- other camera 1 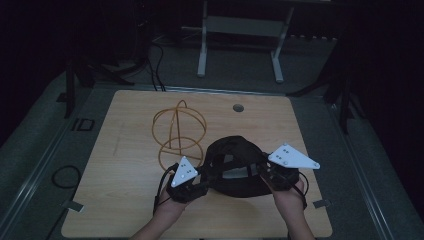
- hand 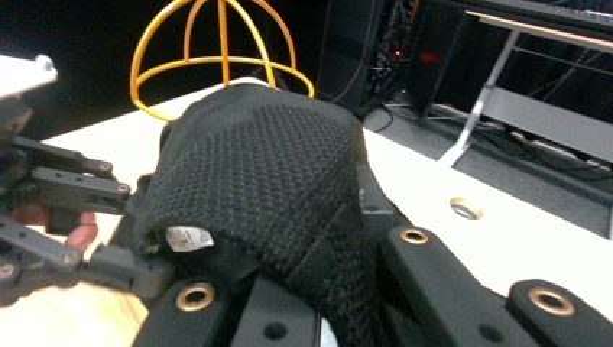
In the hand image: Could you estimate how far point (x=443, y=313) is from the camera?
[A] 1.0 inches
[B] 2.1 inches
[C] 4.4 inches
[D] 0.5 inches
[B] 2.1 inches
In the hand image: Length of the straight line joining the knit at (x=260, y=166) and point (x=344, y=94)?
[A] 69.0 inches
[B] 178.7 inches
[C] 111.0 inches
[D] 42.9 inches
[A] 69.0 inches
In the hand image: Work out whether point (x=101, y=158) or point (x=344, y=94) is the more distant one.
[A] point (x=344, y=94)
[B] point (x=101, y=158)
[A] point (x=344, y=94)
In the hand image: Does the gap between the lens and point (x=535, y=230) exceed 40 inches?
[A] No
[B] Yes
[A] No
